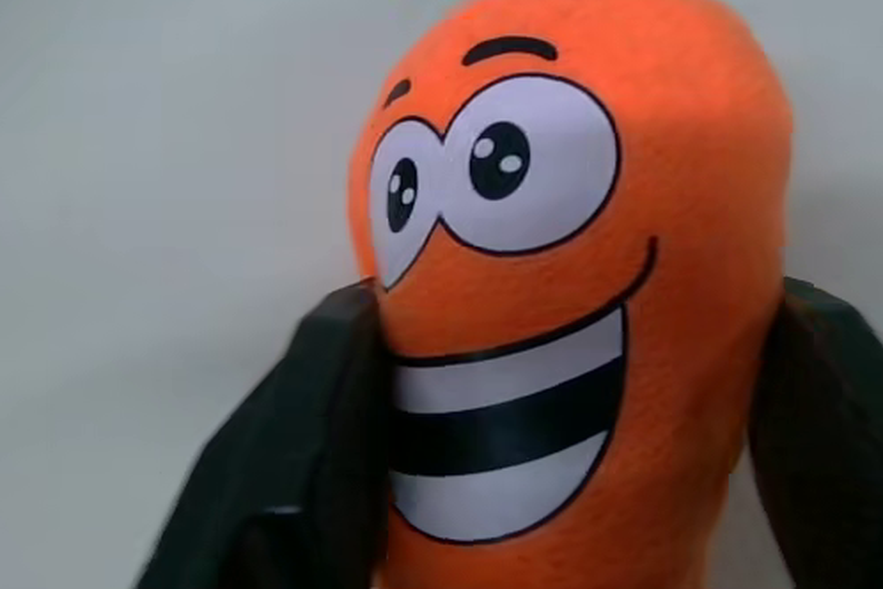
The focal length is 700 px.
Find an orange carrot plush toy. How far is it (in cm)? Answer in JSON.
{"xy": [570, 164], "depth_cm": 7.5}
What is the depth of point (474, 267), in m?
0.076
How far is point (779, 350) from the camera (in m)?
0.081
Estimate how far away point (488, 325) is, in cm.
7.5
